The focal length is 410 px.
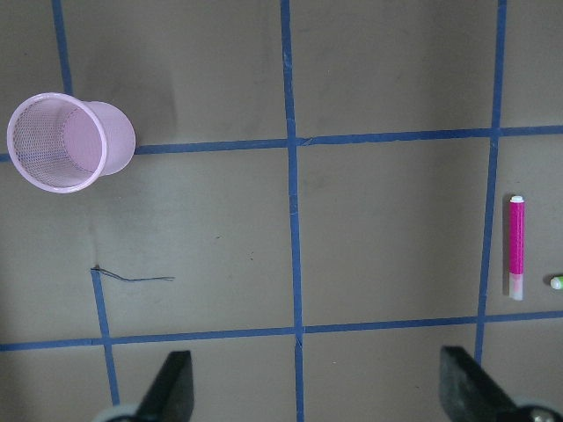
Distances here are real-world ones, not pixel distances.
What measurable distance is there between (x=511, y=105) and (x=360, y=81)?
0.179 m

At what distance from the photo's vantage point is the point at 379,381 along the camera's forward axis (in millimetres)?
543

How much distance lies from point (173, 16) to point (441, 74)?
302 mm

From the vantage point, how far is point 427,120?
0.470 m

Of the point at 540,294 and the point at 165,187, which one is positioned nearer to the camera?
the point at 165,187

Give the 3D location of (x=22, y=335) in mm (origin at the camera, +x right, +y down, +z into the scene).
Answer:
(-335, 162, 513)

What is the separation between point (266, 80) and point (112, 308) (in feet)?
1.105

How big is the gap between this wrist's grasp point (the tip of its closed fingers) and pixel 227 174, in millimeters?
342

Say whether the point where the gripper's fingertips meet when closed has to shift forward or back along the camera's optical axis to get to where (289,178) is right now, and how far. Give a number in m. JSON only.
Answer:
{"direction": "forward", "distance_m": 0.320}

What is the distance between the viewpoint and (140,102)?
17.92 inches

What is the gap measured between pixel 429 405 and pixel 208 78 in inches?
20.13

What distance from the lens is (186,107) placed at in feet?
1.504

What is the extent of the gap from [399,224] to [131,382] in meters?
0.402

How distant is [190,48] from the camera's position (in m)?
0.445

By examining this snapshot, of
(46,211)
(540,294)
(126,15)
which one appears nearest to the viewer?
(126,15)

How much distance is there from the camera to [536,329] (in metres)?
0.534

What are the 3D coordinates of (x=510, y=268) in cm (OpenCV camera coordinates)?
(28.2, 7.6, 51.1)

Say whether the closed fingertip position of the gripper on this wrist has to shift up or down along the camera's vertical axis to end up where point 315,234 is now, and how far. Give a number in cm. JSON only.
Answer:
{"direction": "up", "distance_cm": 2.8}

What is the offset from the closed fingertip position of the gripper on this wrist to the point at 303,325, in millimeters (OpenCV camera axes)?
(10, 91, 362)

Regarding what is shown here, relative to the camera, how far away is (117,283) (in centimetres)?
50.2

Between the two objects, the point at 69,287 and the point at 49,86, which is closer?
the point at 49,86

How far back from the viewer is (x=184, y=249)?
1.622 ft

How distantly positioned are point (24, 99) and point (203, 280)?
0.947 ft

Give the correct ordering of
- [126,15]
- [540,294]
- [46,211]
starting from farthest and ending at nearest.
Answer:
[540,294] > [46,211] > [126,15]

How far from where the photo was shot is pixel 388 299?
1.697 ft

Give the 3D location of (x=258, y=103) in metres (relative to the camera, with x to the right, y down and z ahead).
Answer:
(-0.032, -0.119, 0.460)
